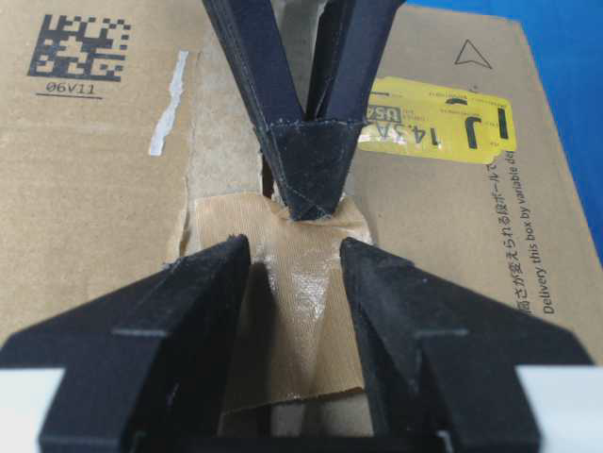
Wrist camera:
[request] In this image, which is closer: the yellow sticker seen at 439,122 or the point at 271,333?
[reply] The point at 271,333.
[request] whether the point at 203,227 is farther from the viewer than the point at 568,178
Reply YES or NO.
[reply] NO.
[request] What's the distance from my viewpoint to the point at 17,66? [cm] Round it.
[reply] 20 centimeters.
